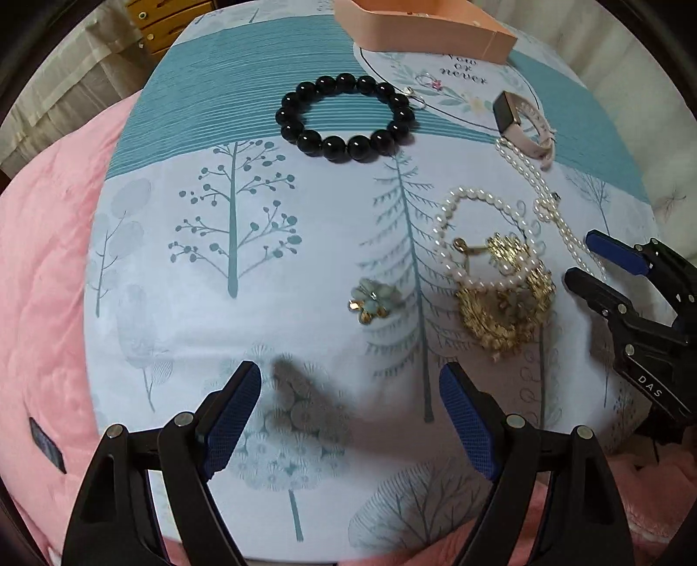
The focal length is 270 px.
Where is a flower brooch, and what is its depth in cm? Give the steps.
Pixel: (373, 299)
Edges: (352, 298), (394, 309)
Size in pixels = sqrt((394 - 352)**2 + (309 - 298)**2) = 43 px
Actual size ~ 2.3 cm
Distance = focal length * actual size / size in pixels = 270 * 2.3 / 43 = 14.4 cm
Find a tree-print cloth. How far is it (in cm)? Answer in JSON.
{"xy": [231, 248], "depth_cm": 13.9}
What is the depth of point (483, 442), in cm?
6.7
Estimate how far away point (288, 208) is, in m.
0.14
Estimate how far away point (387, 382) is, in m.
0.13
